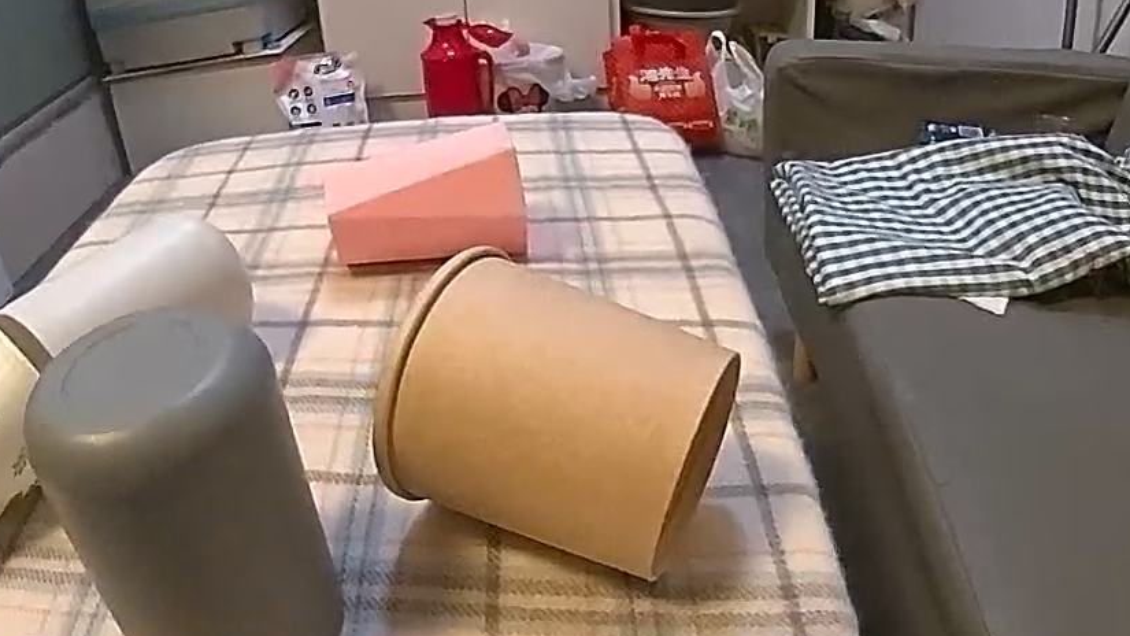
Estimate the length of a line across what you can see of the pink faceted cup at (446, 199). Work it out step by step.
True size ≈ 9.5 cm
Endpoints: (329, 222), (521, 185)
Size in the image = √((521 - 329)² + (222 - 185)²) = 196 px
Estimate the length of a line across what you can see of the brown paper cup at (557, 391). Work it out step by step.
True size ≈ 7.5 cm
Endpoints: (504, 530), (594, 296)
Size in the image = √((594 - 504)² + (530 - 296)²) = 251 px
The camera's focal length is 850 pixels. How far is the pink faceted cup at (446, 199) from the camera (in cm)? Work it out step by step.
Depth = focal length × true size / size in the image = 850 × 9.5 / 196 = 41.2 cm
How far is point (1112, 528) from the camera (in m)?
0.481
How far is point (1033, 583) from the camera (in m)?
0.466
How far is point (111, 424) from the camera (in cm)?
18.5
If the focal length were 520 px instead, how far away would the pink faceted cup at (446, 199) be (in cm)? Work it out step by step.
Depth = focal length × true size / size in the image = 520 × 9.5 / 196 = 25.2 cm
